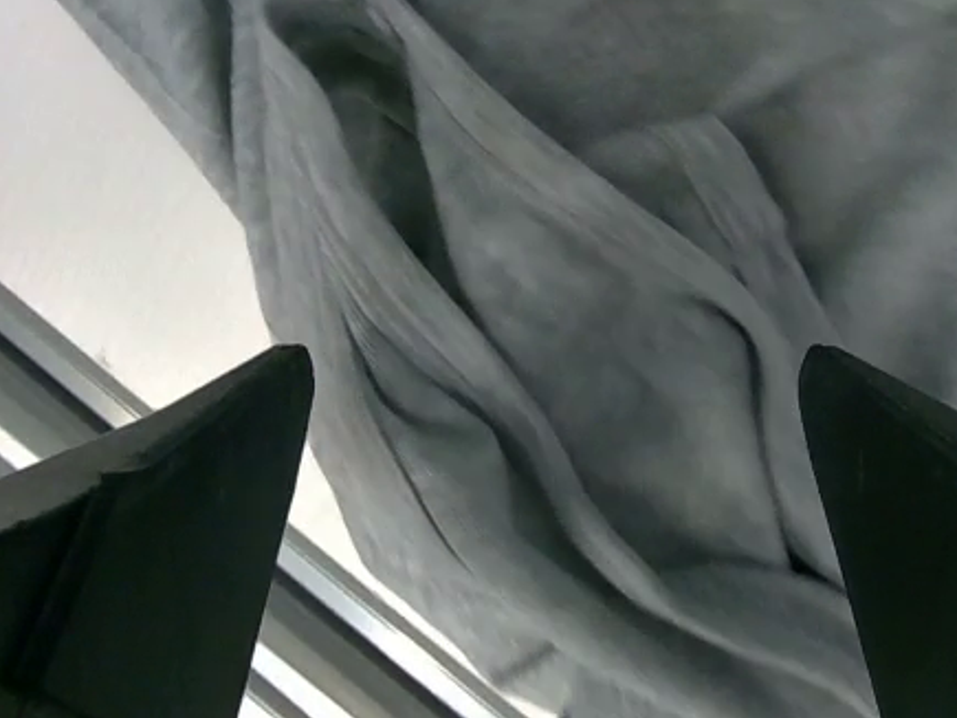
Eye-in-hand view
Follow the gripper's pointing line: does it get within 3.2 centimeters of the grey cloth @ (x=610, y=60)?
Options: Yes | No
Yes
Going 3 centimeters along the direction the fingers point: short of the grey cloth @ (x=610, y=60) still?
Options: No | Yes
Yes
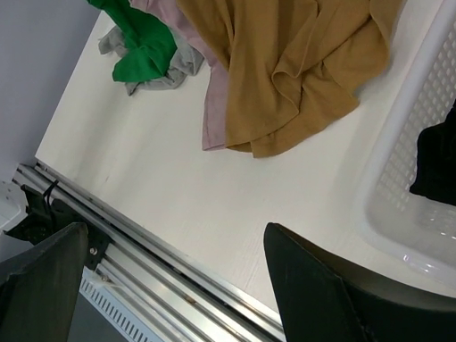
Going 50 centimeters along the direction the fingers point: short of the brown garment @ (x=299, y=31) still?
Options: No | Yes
No
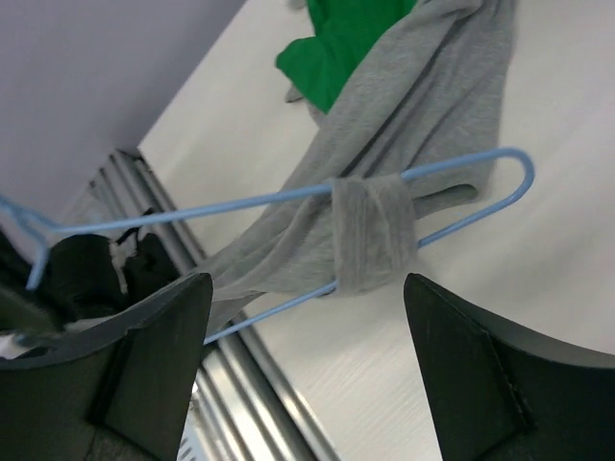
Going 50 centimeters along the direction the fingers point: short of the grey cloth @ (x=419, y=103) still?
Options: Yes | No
No
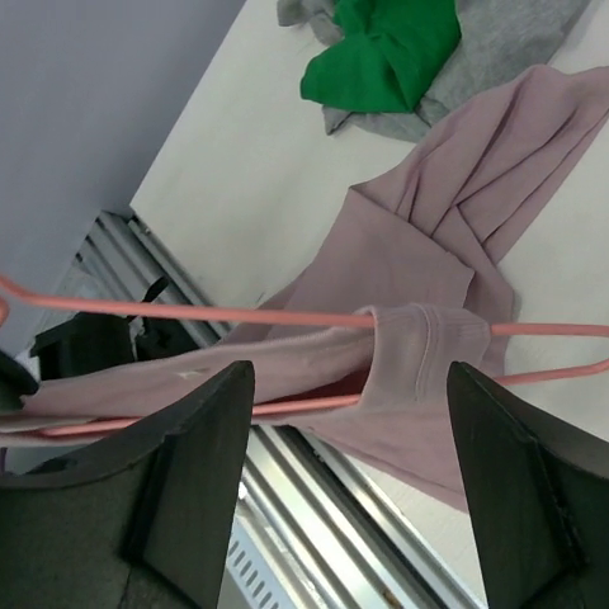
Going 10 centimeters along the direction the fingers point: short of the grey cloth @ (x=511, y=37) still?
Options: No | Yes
Yes
